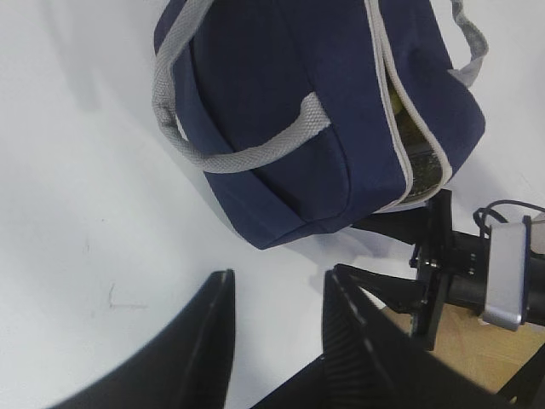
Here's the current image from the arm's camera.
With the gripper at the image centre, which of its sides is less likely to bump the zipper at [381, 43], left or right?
left

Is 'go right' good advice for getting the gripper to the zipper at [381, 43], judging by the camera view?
yes

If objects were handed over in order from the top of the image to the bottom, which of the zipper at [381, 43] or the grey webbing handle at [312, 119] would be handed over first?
the zipper

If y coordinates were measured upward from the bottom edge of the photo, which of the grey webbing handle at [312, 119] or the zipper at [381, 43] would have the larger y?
the zipper

